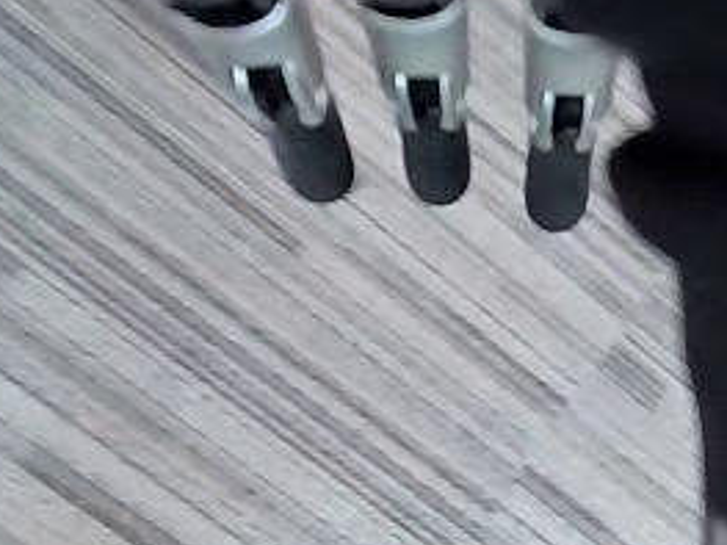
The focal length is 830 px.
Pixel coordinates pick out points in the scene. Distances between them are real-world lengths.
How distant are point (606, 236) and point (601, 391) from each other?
0.14 metres

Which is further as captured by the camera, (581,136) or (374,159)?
(374,159)

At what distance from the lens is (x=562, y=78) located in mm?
151

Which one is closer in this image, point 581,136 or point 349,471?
point 581,136

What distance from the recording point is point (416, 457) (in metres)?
0.60

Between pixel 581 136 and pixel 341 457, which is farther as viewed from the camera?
pixel 341 457

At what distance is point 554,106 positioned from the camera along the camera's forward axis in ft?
0.52

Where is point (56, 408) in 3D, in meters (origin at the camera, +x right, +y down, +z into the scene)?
(-0.190, 0.089, 0.584)

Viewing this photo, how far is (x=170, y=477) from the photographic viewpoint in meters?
0.58

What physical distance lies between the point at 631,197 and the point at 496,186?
0.64m

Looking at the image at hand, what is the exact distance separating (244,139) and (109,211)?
0.349ft

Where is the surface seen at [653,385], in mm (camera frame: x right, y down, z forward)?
(235, 91, 647)

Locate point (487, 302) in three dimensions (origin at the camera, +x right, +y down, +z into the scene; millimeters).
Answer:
(97, 23, 650)

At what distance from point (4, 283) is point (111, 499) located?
0.15 metres

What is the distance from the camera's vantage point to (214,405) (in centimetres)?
59.7

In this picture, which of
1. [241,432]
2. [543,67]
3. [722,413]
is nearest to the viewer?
[722,413]

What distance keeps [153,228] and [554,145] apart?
1.621 feet

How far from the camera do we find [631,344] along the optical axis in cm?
65.6

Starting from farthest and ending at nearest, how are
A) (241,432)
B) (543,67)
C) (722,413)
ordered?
1. (241,432)
2. (543,67)
3. (722,413)

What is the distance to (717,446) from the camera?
2.46 inches

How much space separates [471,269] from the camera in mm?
657

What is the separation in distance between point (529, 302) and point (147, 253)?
276mm

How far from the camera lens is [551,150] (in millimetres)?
172
